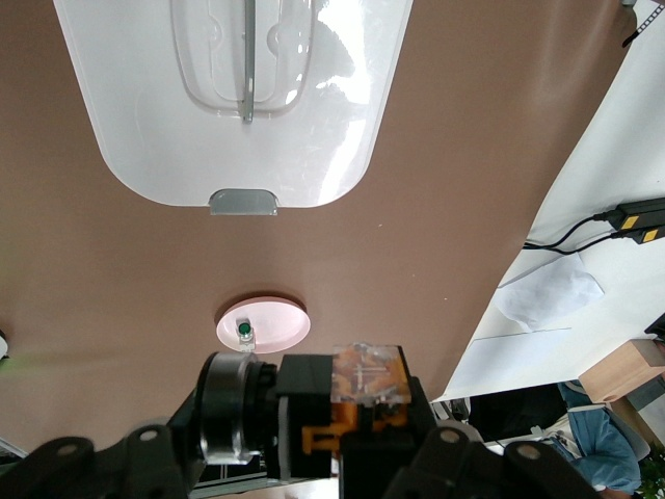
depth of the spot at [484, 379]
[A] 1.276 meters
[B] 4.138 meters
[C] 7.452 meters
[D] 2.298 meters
[A]
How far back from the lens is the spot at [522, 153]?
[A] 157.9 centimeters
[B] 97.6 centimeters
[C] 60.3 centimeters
[C]
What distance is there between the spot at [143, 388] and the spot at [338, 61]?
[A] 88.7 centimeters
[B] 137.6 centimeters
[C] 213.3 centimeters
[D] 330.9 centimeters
[A]
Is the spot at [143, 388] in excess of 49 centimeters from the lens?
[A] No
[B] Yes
[B]
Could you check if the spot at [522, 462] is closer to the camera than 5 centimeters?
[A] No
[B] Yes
[A]
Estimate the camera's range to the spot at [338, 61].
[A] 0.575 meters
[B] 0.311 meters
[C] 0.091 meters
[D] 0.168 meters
[B]
